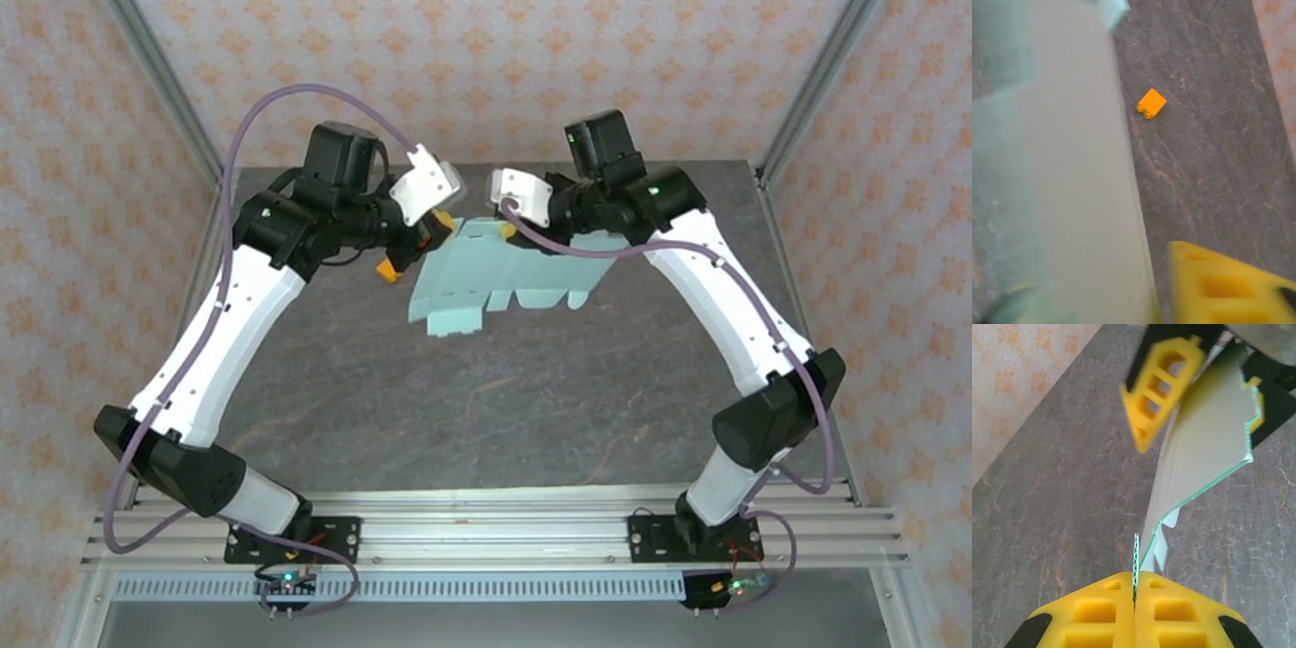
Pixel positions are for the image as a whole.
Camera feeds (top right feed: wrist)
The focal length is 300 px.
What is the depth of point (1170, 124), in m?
0.48
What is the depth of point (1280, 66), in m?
0.62
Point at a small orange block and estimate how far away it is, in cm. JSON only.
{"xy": [1153, 103], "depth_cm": 46.3}
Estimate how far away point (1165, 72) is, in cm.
51.5
